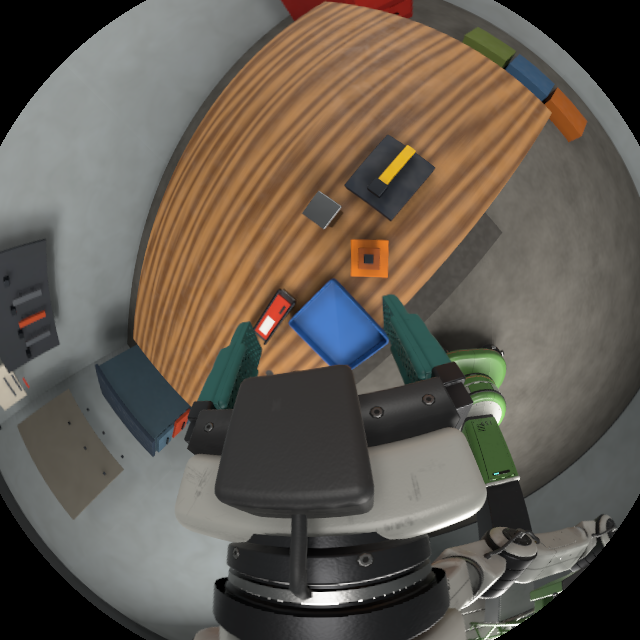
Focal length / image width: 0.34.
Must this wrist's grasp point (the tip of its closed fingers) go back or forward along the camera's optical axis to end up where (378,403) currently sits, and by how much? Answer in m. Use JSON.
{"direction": "back", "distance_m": 0.092}

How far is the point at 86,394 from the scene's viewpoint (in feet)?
5.21

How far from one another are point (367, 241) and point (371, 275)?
0.08 m

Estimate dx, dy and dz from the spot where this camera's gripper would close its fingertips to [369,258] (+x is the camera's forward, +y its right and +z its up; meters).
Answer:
(0.306, 0.111, 0.139)

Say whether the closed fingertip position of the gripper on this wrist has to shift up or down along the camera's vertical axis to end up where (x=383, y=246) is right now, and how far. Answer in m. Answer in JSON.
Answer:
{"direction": "up", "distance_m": 0.175}

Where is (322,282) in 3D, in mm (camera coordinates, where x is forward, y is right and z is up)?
(579, 7, 100)

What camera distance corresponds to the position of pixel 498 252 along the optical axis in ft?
3.32

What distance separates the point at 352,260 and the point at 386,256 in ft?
0.27

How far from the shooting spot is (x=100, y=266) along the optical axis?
4.692 feet

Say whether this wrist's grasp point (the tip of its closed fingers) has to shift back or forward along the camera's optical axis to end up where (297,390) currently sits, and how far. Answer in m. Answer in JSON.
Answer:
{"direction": "back", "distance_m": 0.108}

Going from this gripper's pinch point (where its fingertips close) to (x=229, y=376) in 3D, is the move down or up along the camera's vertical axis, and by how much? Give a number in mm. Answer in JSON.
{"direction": "down", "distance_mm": 27}

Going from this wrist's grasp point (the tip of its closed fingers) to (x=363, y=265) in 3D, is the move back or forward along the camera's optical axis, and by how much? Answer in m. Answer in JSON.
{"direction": "forward", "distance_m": 0.328}

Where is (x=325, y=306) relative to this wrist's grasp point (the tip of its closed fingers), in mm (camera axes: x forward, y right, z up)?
(436, 16, 40)

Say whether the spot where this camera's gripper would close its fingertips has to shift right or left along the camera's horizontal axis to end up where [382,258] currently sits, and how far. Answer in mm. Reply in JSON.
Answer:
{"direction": "right", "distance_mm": 148}

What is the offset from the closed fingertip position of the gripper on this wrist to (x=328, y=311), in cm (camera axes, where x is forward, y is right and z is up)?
(43.9, 2.5, 2.6)

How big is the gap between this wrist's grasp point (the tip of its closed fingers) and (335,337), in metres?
0.46

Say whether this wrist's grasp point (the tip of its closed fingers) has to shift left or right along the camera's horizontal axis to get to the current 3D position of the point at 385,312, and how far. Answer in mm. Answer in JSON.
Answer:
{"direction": "right", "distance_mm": 46}

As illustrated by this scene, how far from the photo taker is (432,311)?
1.25 metres

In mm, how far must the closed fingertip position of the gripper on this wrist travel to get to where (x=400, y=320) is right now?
61

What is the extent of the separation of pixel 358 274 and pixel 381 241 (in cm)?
9.8
